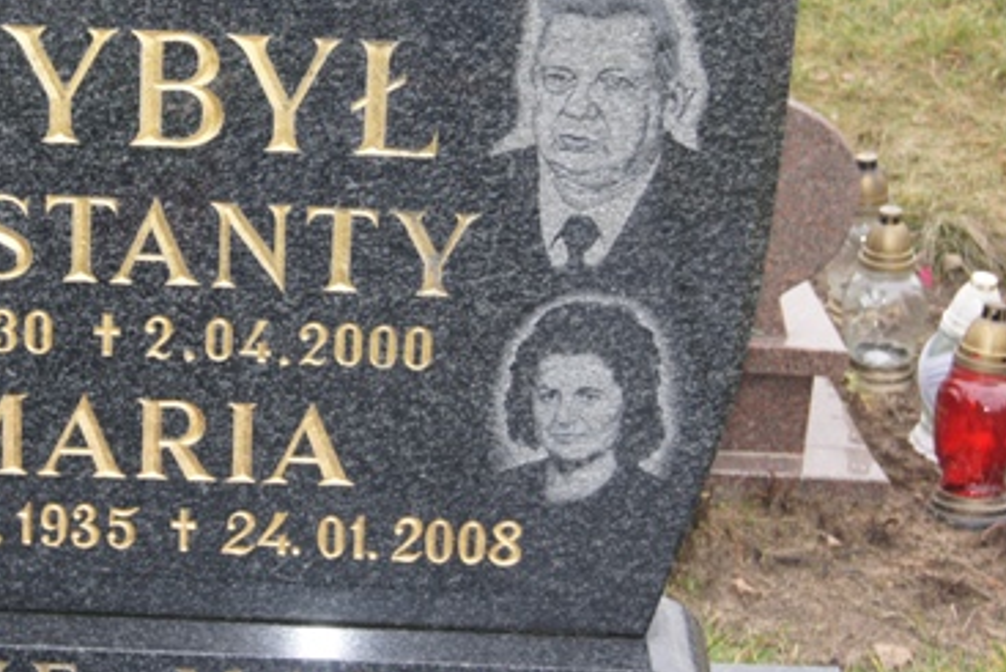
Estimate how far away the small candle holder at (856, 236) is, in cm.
383.3
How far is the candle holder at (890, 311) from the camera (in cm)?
365.4
